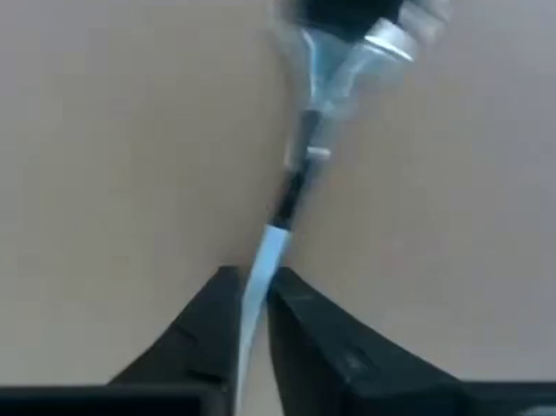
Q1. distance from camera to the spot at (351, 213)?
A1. 9.1 centimetres

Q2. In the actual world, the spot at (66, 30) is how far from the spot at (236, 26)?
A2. 3.1 centimetres

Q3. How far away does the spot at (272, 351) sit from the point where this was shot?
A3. 9.9 centimetres

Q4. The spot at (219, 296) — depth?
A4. 8.5 centimetres

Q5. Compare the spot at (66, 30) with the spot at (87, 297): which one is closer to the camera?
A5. the spot at (66, 30)

